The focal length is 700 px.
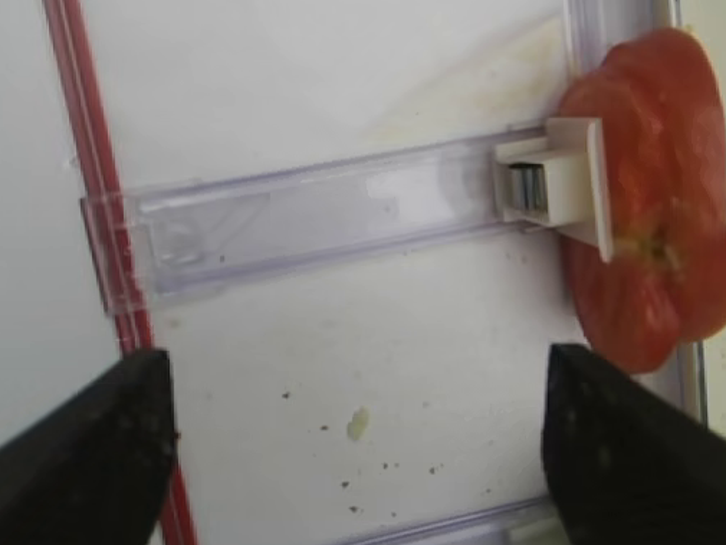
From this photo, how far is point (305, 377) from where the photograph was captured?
0.814ft

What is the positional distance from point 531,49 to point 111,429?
0.192 m

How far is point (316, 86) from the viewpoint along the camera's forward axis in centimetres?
22.7

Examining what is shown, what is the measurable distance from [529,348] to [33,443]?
0.199 m

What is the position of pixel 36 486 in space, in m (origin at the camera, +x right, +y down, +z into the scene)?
(-0.035, 0.023, 0.077)

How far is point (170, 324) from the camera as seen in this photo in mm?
237

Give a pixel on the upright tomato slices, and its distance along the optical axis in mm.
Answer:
(656, 203), 191 mm

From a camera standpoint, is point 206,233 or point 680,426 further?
point 206,233

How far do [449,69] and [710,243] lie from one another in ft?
0.321

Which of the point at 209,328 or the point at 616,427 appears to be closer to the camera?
the point at 616,427

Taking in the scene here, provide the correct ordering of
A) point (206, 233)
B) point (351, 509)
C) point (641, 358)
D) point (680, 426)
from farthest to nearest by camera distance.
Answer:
point (351, 509) → point (206, 233) → point (641, 358) → point (680, 426)

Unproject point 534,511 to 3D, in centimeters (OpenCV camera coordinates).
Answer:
(6.4, 8.9, 27.1)

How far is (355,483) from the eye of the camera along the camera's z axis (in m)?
0.260

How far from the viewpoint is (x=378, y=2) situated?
224 mm

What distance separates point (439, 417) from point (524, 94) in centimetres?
11.8

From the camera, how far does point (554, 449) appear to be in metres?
0.117

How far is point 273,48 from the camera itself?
0.223m

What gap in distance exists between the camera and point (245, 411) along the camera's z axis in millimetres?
247
